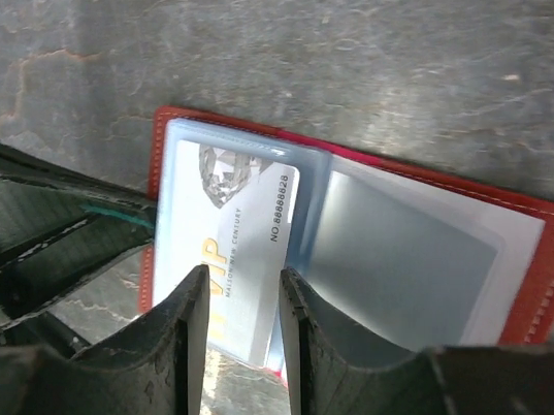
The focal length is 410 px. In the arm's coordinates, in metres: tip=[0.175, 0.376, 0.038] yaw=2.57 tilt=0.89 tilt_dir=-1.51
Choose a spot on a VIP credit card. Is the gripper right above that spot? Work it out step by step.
VIP credit card: at (231, 205)
Going straight down, the gripper lands at: (257, 270)
Error right in the picture ≈ -0.010 m
Error up in the picture ≈ 0.025 m
Picture right, in the arm's axes = (cos(yaw), sin(yaw)) = (cos(2.57), sin(2.57)) = (-0.841, 0.541)
Picture up, in the arm's axes = (-sin(yaw), cos(yaw)) = (-0.541, -0.841)
Move = error right · picture right + error up · picture up = -0.010 · (-0.841, 0.541) + 0.025 · (-0.541, -0.841) = (-0.005, -0.026) m
New position = tip + move = (0.175, 0.376) + (-0.005, -0.026) = (0.170, 0.350) m
Distance to move = √((-0.005)² + (-0.026)²) = 0.026 m
Lined up (within 0.02 m)? 0.026 ≥ 0.02, so no
